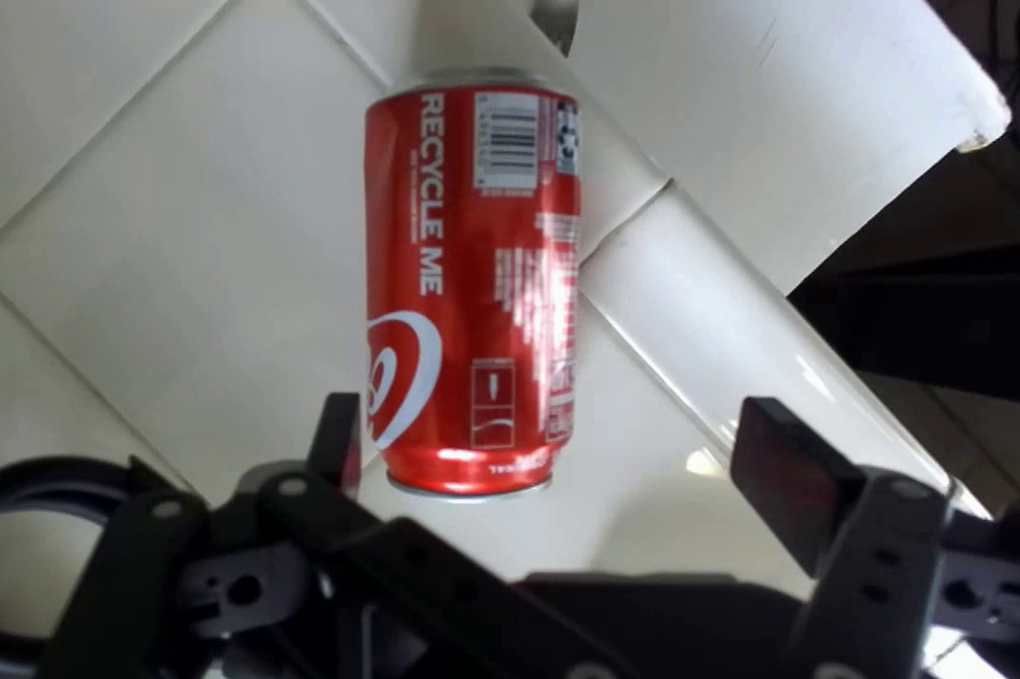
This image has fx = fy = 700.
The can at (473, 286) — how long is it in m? Approximately 0.114 m
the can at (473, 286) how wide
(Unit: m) Approximately 0.062 m
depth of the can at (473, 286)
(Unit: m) Approximately 0.192 m
